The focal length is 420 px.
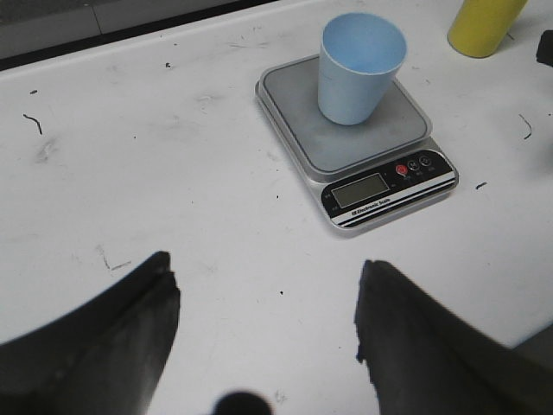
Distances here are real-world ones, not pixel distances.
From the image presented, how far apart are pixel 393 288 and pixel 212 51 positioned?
1.555 ft

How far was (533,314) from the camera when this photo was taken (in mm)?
378

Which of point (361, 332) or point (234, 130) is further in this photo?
point (234, 130)

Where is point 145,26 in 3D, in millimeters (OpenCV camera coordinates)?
(-163, -201, 530)

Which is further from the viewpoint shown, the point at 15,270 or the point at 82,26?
the point at 82,26

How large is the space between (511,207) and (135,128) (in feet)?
1.303

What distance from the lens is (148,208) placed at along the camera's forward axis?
1.327 feet

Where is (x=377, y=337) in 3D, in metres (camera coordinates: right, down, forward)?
(0.025, 0.037, 0.106)

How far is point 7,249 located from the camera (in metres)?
0.375

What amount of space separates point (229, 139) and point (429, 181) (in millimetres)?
209

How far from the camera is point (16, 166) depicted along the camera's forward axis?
418mm

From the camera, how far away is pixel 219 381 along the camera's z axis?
0.332 meters

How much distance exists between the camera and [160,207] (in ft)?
1.331

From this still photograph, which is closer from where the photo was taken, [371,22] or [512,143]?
[371,22]

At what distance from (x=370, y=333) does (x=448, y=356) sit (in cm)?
3.7

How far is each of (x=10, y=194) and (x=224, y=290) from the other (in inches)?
8.81

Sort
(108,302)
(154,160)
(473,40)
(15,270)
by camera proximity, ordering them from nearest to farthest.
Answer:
(108,302) < (15,270) < (154,160) < (473,40)

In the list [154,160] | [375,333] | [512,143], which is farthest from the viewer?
[512,143]

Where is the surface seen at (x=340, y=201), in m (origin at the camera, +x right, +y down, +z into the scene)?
(0.059, 0.012, 0.398)

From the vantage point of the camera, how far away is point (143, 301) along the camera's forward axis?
0.092 meters

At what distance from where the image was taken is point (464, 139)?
0.475 metres

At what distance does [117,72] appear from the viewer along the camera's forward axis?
49.1 cm

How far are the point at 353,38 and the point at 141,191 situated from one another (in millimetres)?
249
